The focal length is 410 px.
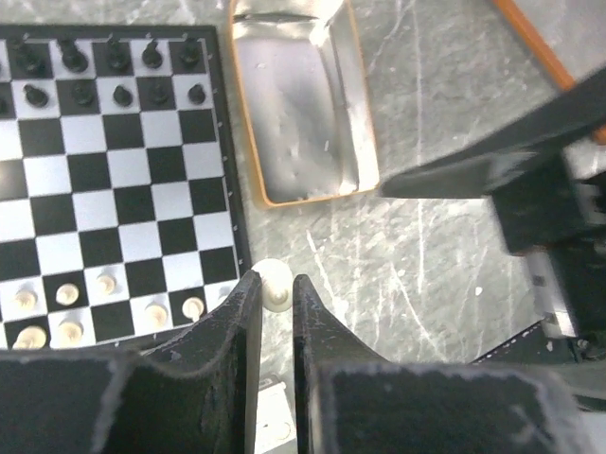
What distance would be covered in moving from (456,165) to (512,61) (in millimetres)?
407

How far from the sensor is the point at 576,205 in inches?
7.75

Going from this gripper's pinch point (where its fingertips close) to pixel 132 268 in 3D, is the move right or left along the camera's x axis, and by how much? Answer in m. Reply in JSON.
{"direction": "left", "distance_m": 0.138}

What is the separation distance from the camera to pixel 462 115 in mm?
482

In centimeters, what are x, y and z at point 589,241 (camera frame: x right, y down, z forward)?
(14.3, 0.7, 20.4)

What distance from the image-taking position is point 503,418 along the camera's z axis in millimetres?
31

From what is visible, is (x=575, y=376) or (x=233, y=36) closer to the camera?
(x=575, y=376)

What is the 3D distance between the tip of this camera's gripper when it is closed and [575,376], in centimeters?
12.0

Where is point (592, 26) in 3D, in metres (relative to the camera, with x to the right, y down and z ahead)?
(0.384, -0.266, 0.544)

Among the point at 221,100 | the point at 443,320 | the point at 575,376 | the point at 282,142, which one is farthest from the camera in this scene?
the point at 443,320

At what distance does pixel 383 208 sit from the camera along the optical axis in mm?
444

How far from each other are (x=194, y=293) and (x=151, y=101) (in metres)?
0.17

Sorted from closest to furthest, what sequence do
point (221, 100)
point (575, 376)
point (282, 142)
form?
point (575, 376) < point (221, 100) < point (282, 142)

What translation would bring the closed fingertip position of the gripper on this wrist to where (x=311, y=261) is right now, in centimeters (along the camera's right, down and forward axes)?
(1.7, 1.7, 26.7)

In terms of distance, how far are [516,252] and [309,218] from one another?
0.22 meters

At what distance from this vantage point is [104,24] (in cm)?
36.2

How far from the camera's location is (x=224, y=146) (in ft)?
1.23

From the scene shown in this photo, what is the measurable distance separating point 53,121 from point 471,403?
38.4 centimetres

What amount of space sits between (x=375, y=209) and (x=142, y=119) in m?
0.25

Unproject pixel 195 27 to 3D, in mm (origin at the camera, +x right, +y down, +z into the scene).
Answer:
(-98, -182, 372)

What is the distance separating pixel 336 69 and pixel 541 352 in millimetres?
417

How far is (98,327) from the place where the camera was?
33.7 centimetres

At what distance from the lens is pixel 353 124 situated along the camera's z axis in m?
0.42

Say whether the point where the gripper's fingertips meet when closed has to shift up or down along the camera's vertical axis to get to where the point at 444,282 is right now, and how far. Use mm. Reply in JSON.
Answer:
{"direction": "down", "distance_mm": 44}

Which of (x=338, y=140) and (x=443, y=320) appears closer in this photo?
(x=338, y=140)

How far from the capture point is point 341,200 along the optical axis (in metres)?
0.43

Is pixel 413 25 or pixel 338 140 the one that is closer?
pixel 338 140
